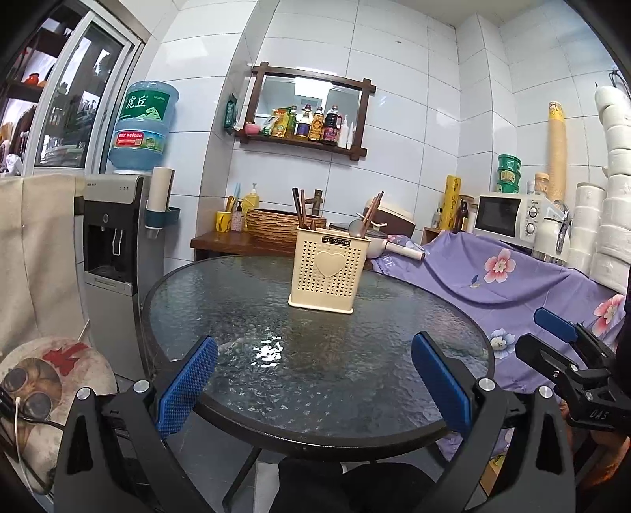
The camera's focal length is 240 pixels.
More than 700 mm between the camera and the point at (419, 108)? Answer yes or no.
Yes
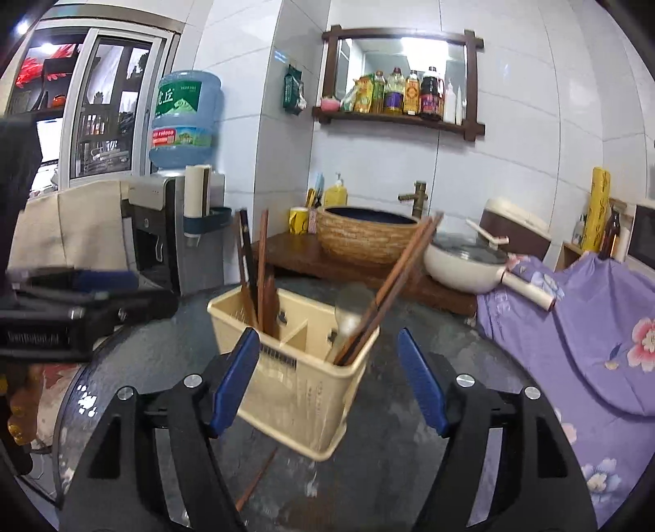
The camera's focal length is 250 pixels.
More than 1000 mm between the camera and the point at (520, 296)? Answer yes or no.
No
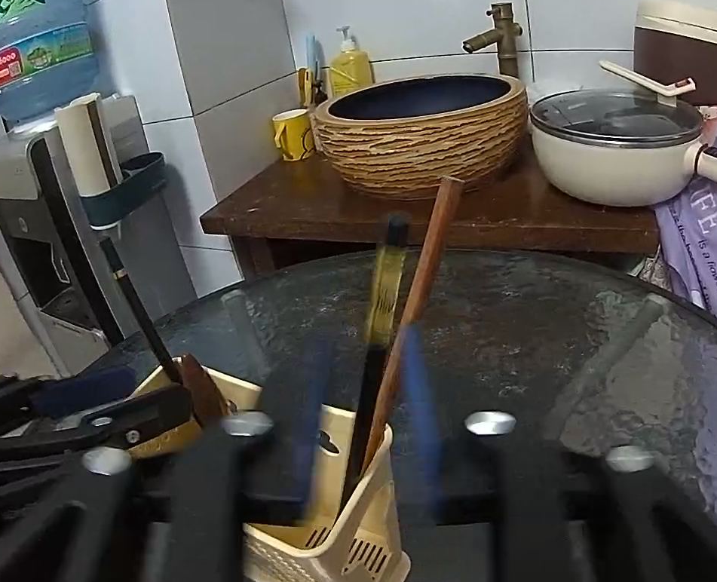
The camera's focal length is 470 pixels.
More than 300 mm between the camera and the point at (111, 252)? Answer yes or no.
No
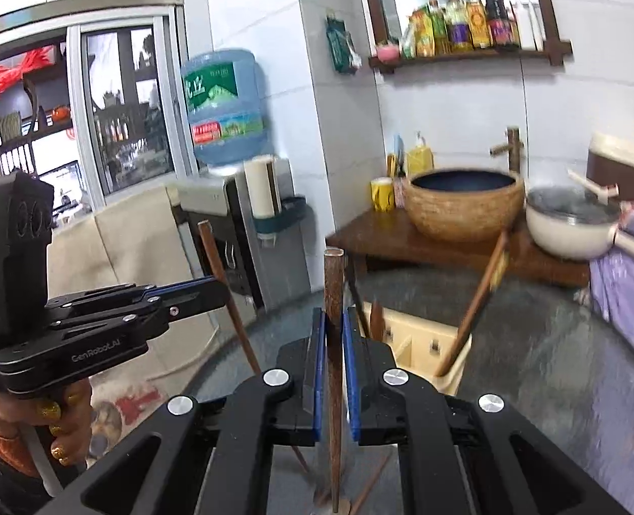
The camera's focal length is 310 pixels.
More than 600 mm between the camera and the point at (268, 129)? Answer yes or no.
Yes
